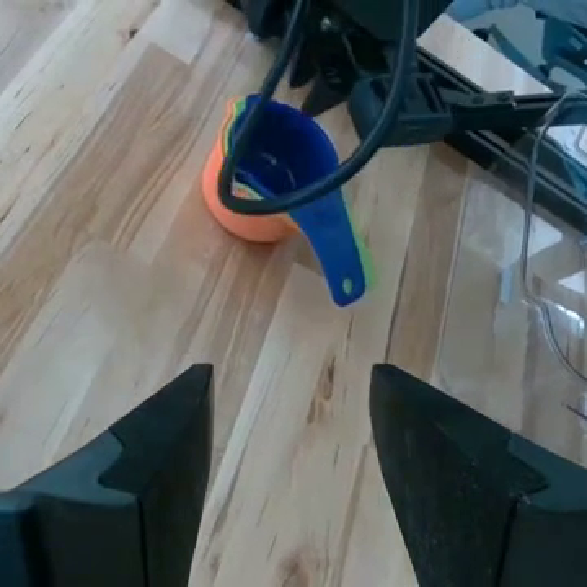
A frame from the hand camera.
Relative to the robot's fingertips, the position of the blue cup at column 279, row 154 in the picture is higher.
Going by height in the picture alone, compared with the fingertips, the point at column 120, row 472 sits lower.
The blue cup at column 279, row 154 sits 27 cm from the gripper's fingertips.
